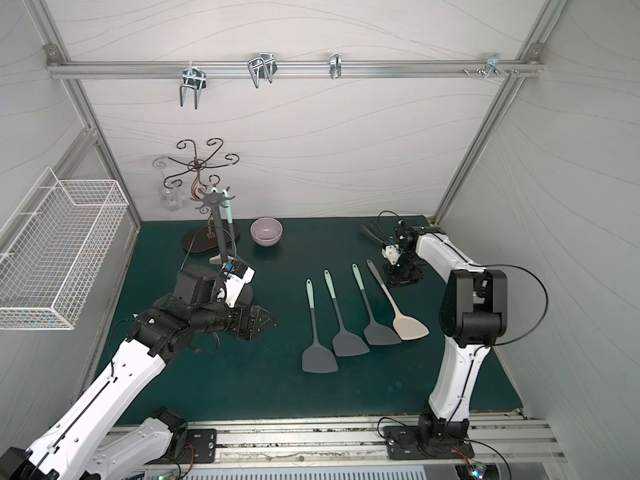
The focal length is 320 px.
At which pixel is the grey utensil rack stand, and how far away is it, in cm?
(216, 201), 71.9 cm
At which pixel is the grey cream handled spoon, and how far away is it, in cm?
(400, 322), 95.7 cm
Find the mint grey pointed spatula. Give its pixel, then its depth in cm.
(226, 203), 75.7 cm
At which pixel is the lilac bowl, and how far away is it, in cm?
(265, 231), 114.9 cm
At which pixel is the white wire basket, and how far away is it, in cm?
(36, 270), 69.2 cm
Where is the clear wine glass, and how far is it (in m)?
(170, 196), 1.013 m
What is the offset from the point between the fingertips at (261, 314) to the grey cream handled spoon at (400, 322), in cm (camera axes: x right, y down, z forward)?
40.8, 7.6, 24.6
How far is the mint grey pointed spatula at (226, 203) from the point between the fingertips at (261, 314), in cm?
27.4
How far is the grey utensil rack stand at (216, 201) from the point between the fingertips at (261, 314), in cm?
27.6
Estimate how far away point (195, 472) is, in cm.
72.1
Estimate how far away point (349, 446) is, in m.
0.763
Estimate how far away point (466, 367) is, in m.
0.597
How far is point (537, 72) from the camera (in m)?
0.810
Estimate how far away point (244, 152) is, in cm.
98.2
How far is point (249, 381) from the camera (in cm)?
85.9
